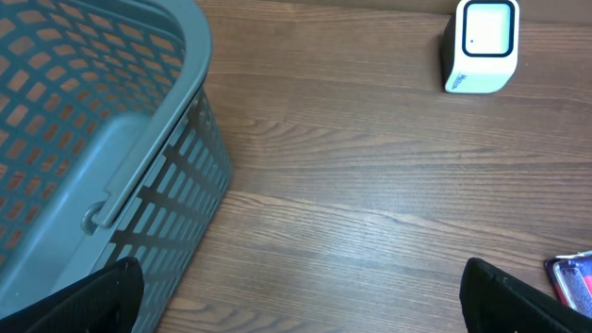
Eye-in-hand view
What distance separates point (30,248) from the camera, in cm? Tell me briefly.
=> Seen from the camera, point (30,248) lies at a depth of 43.1 cm.
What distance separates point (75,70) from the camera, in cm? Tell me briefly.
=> Seen from the camera, point (75,70) lies at a depth of 39.5 cm.
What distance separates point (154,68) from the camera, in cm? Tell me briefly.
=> Seen from the camera, point (154,68) lies at a depth of 33.0 cm.
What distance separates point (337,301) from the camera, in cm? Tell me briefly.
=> Seen from the camera, point (337,301) lies at a depth of 41.3 cm.
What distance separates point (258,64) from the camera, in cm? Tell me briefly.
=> Seen from the camera, point (258,64) lies at a depth of 54.4 cm.
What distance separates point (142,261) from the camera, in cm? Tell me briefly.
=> Seen from the camera, point (142,261) lies at a depth of 27.0 cm.
